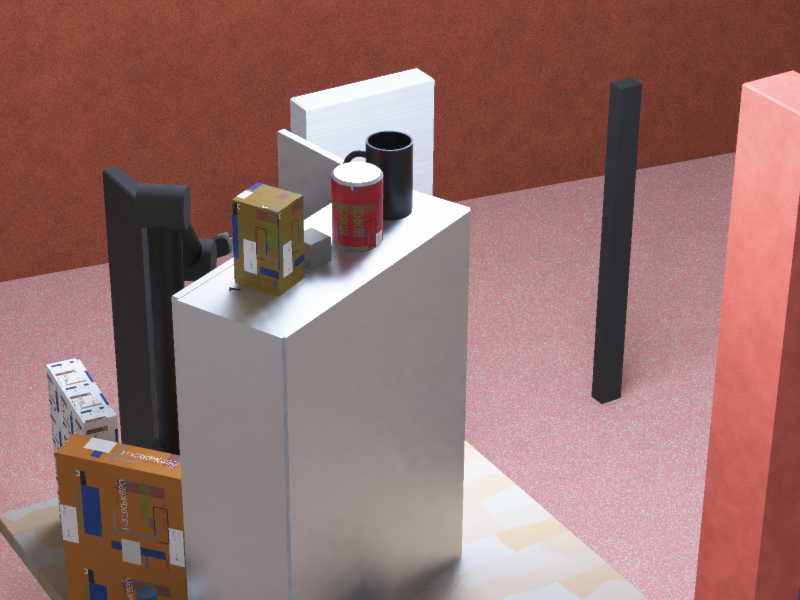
Question: Distance of the box at <268, 239> relative to the block at <316, 248> (m)? Number only.
Answer: 0.11

Question: Width across the can at <357, 206>, please. Measure in m. Number only.
Answer: 0.07

Question: How long is the box at <268, 239> in actual size (m)? Number only.
Answer: 0.15

Question: 0.07 metres wide hole, the box at <268, 239> pass or not
True or false?
Answer: false

Question: distance from camera to the block at <316, 248> (m)? Number only.
Answer: 2.94

Question: What would a ruler say the can at <357, 206> is, lengthwise (m)? Number only.
Answer: 0.13

Question: what is distance of the mug to the camera
Measure in m. Number only.
Answer: 3.04

